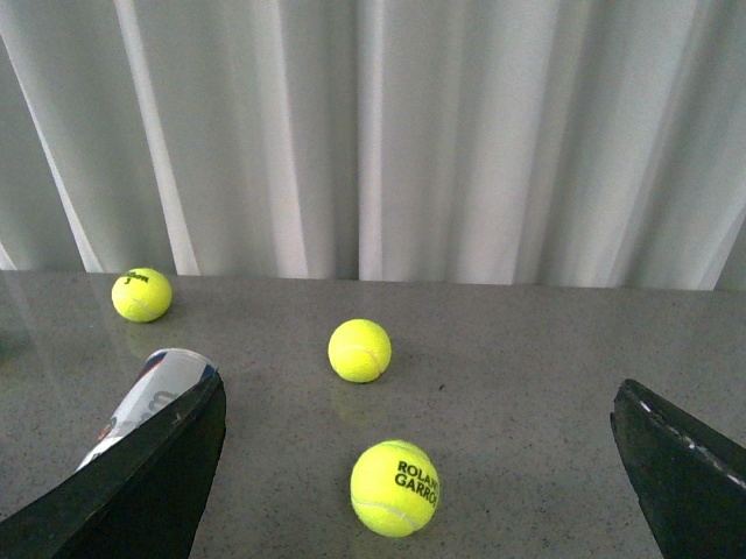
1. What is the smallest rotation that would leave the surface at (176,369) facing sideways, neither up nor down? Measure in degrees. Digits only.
79
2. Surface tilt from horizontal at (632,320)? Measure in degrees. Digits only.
0
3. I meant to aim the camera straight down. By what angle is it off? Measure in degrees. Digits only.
61
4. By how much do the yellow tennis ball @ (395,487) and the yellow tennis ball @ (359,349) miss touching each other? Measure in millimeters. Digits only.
124
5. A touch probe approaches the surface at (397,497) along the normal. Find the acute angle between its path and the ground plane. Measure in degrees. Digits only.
40
